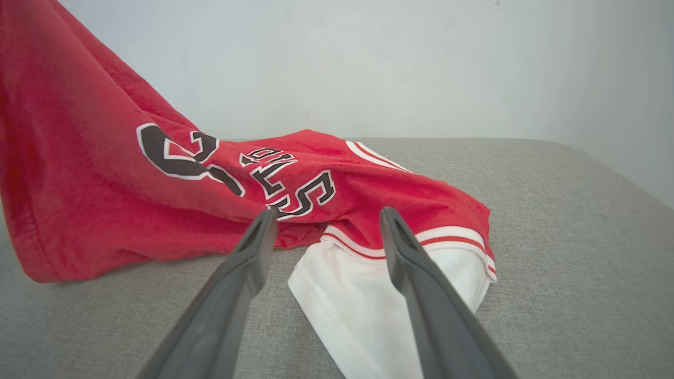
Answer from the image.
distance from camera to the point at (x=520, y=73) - 53.7 centimeters.
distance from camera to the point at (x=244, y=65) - 57.4 centimeters.
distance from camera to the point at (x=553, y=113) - 57.4 centimeters.
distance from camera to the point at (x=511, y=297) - 18.1 centimeters.
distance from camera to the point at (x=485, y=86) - 55.7 centimeters.
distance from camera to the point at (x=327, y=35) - 53.0 centimeters.
